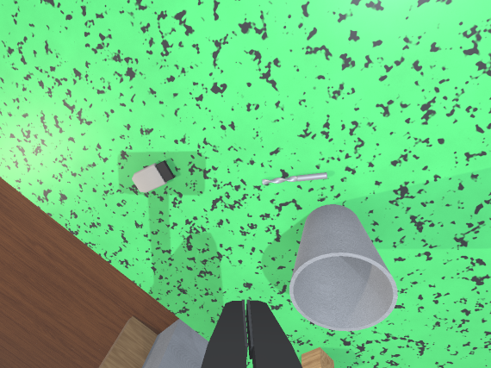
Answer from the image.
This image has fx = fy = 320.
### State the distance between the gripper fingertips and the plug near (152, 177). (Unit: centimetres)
23.7 centimetres

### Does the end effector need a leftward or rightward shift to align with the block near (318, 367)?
right

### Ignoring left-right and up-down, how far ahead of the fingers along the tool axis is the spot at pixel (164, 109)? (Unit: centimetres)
22.5 centimetres

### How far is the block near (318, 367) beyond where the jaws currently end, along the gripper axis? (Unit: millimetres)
107 millimetres

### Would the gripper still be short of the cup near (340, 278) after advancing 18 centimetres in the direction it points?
no

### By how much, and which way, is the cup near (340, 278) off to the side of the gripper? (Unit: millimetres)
right 104 millimetres

